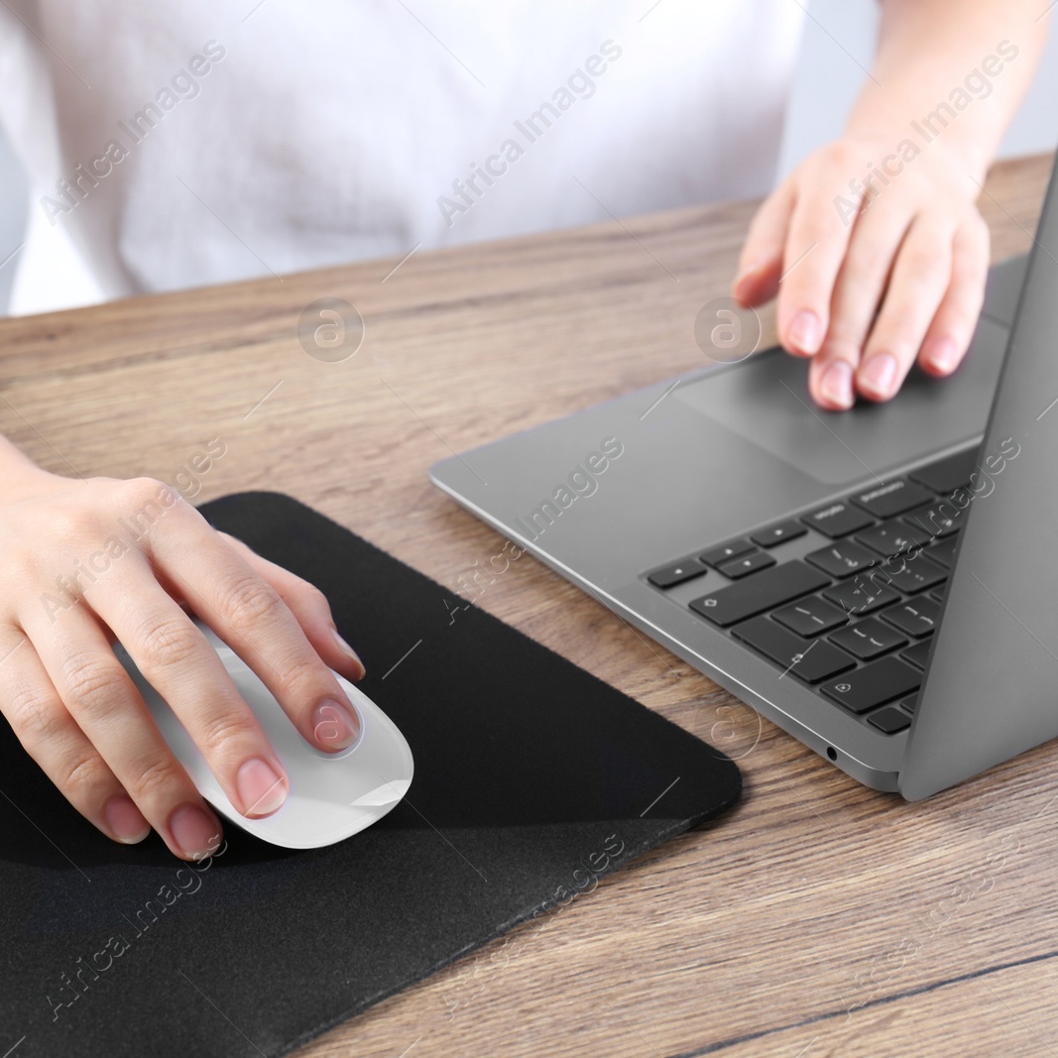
the white computer mouse at (309,768) width (real): 51 mm.
shallower of the laptop trackpad at (863,428) and the black keyboard key at (759,594): The black keyboard key.
the black keyboard key at (759,594) len: 43 mm.
the white computer mouse at (309,768) depth estimate: 547 mm.
